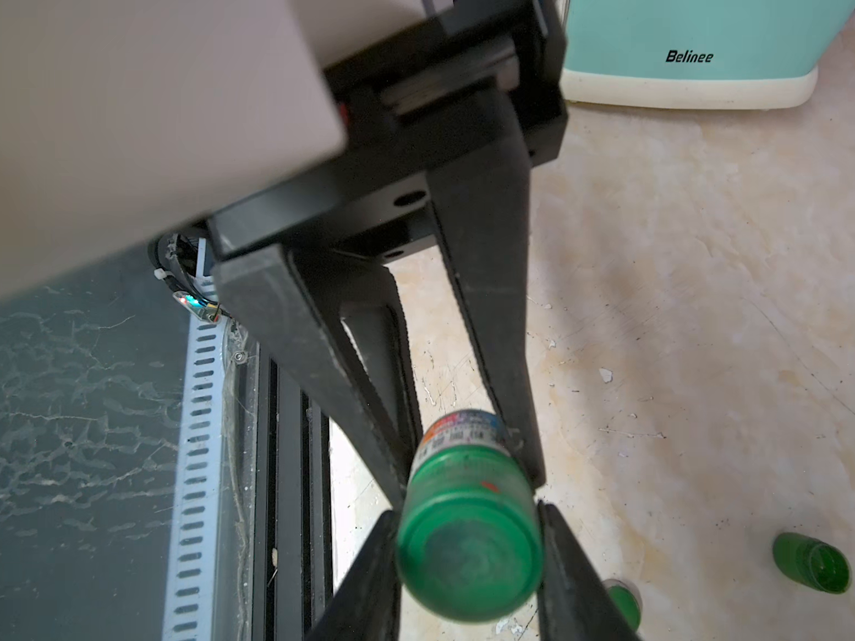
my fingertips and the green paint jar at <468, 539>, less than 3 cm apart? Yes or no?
yes
